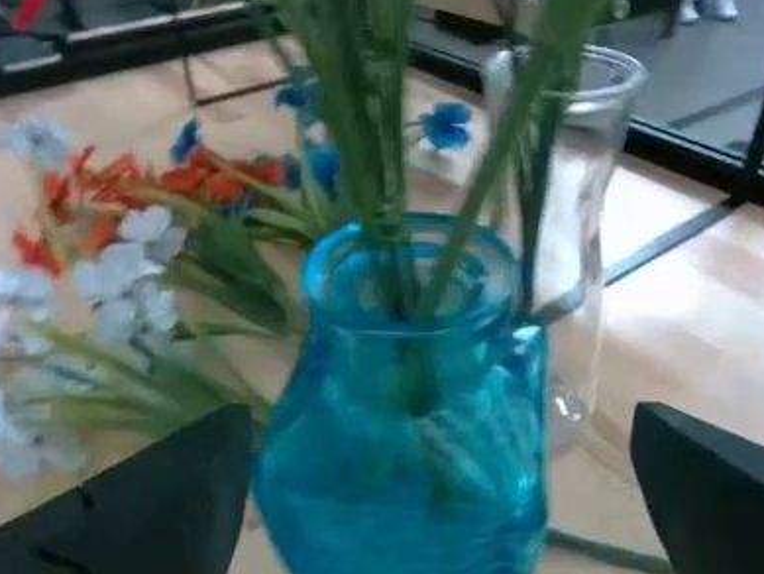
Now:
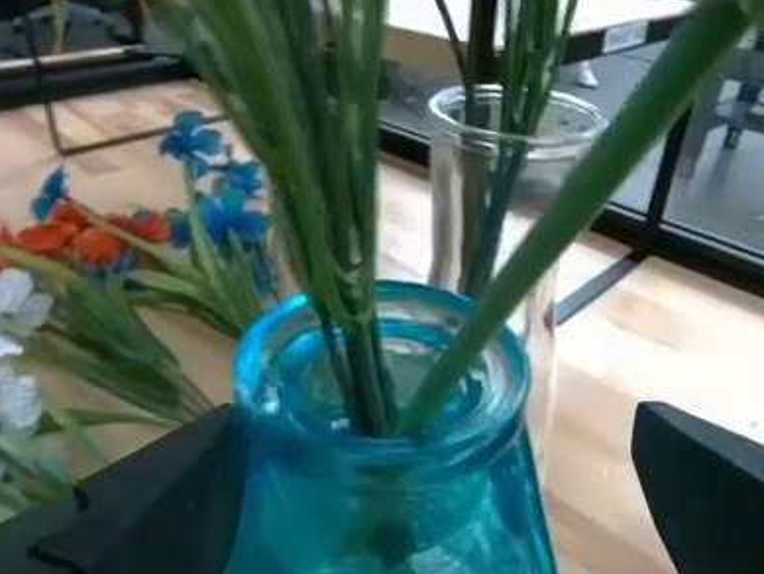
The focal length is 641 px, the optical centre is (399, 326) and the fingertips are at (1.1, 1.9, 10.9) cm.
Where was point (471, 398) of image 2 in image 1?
[472, 296]
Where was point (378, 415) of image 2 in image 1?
[409, 310]
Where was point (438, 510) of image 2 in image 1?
[445, 374]
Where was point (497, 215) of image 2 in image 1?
[544, 162]
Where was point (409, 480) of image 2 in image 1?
[426, 353]
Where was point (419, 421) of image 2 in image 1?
[432, 312]
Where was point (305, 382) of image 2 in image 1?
[357, 286]
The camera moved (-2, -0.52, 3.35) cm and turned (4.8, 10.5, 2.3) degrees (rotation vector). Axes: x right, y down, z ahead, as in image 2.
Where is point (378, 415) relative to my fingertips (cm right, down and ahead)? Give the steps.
In image 1: (409, 310)
Lens distortion: small
Corrected for the turn = (409, 310) rotated by (-4.8, -10.5, -2.3) degrees = (291, 366)
Parallax in x = 291 - 378 = -87 px
Pixels from centre = 291 - 399 = -108 px
Depth = (focal length × move right - pixels from centre × move ahead) / parallax = (641 × (-2) - (-108) × 3.35) / (-87) = (-1282 - (-361.8)) / (-87) = -920.2 / (-87) = 10.6 cm
Right of the camera = (x - centre x) × depth / focal length = (378 - 399) × 10.6 / 641 = -0.3 cm
Down from the camera = (y - centre y) × depth / focal length = (415 - 326) × 10.6 / 641 = 1.5 cm
From the fingertips = (right, down, depth) - fingertips = (-0.3, 1.5, 10.6) - (1.1, 1.9, 10.9) = (-1.4, -0.4, -0.3) cm
Would closing now pinch that exact spot? yes
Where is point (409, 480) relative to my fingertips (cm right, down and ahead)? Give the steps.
In image 1: (426, 353)
Lens distortion: small
Corrected for the turn = (426, 353) rotated by (-4.8, -10.5, -2.3) degrees = (310, 409)
Parallax in x = 310 - 409 = -99 px
Pixels from centre = 310 - 399 = -89 px
Depth = (focal length × move right - pixels from centre × move ahead) / parallax = (641 × (-2) - (-89) × 3.35) / (-99) = (-1282 - (-298.15)) / (-99) = -983.85 / (-99) = 9.9 cm
Right of the camera = (x - centre x) × depth / focal length = (409 - 399) × 9.9 / 641 = 0.2 cm
Down from the camera = (y - centre y) × depth / focal length = (480 - 326) × 9.9 / 641 = 2.4 cm
From the fingertips = (right, down, depth) - fingertips = (0.2, 2.4, 9.9) - (1.1, 1.9, 10.9) = (-0.9, 0.5, -1.0) cm
Would closing now pinch that exact spot? yes
